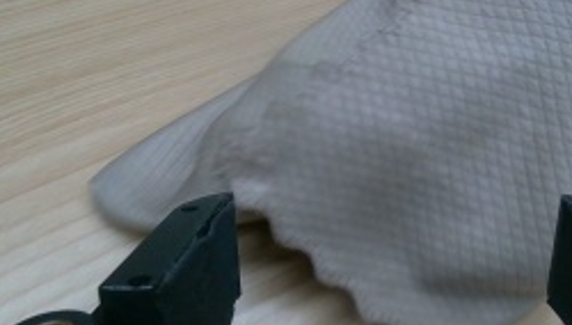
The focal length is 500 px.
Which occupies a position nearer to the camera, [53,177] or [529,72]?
[529,72]

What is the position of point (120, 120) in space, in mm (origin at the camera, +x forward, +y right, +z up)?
(169, -52, 13)

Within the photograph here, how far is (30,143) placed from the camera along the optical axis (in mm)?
162

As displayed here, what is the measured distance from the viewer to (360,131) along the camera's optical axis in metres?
0.123

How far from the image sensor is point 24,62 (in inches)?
7.23

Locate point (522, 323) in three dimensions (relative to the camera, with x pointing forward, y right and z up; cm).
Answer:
(12.7, 6.5, -4.4)

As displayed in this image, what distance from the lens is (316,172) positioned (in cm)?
12.7

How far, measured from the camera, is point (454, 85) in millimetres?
106

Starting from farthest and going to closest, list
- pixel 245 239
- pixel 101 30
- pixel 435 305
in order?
pixel 101 30, pixel 245 239, pixel 435 305

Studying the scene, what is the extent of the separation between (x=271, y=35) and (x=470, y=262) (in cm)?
12.7

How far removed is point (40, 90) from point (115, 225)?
6.1cm

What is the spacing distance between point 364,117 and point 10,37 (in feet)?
0.453

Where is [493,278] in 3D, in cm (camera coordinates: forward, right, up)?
(10.1, 4.5, -2.5)

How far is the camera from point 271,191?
4.70 inches

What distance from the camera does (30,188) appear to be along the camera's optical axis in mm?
152

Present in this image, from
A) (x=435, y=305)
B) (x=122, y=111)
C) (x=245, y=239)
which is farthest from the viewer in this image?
(x=122, y=111)

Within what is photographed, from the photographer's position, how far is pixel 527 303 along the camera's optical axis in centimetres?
12.0

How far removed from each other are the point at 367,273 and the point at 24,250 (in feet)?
0.299

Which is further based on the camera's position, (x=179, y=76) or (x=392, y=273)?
(x=179, y=76)

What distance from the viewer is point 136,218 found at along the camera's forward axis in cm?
14.2

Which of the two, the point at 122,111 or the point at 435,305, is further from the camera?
the point at 122,111
